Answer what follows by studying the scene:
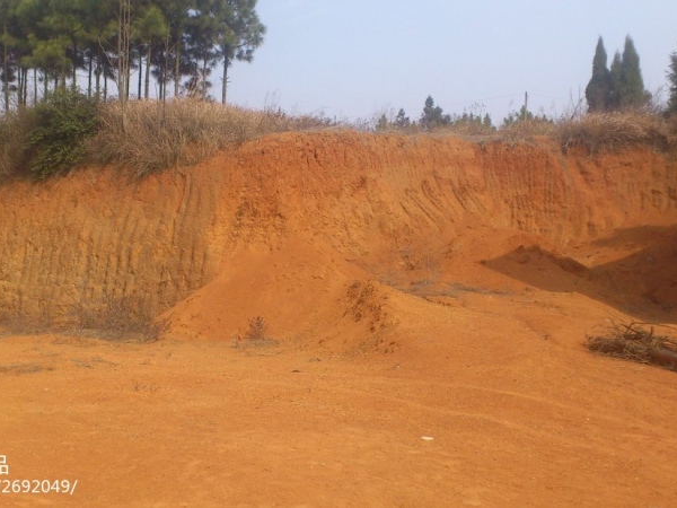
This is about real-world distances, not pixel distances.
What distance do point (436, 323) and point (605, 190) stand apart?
10363 millimetres

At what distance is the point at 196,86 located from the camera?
22.2 metres

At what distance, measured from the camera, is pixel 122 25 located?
855 inches

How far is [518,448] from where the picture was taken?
22.2 ft

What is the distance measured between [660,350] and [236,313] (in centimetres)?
755

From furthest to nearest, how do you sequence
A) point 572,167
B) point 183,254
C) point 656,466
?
point 572,167, point 183,254, point 656,466

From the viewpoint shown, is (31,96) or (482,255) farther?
(31,96)

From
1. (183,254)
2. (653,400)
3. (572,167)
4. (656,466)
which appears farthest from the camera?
(572,167)

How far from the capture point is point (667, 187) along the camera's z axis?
19.7m

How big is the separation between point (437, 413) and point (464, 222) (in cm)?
1103

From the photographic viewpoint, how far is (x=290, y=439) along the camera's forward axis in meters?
6.74

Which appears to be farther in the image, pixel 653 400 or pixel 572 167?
pixel 572 167

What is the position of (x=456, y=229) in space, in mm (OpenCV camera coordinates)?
(2843, -587, 18140)

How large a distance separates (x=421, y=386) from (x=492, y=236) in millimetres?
8905

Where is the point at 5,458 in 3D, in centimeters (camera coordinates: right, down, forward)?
(-267, 164, 582)

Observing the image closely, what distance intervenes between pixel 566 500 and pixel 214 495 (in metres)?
2.53

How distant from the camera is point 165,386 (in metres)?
8.89

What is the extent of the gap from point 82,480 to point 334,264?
10.2m

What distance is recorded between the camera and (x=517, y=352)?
10225 millimetres

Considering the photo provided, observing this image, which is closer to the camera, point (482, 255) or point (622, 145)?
point (482, 255)

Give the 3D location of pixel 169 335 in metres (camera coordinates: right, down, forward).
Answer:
(-3.20, 1.55, 13.95)

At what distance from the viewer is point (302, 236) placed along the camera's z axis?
54.0 feet

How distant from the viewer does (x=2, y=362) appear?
33.8 feet
